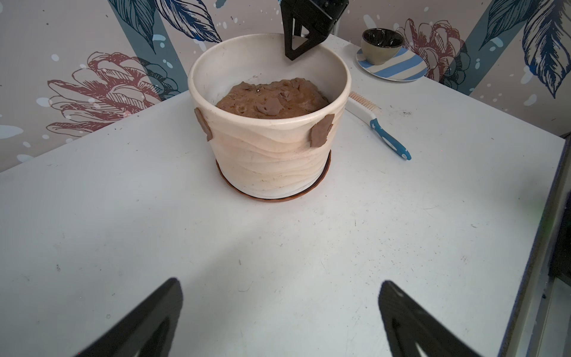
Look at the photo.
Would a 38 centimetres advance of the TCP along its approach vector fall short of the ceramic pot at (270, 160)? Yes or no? no
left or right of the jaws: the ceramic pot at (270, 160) left
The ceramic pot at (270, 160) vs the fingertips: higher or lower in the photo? higher
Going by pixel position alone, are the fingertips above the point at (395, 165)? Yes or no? no
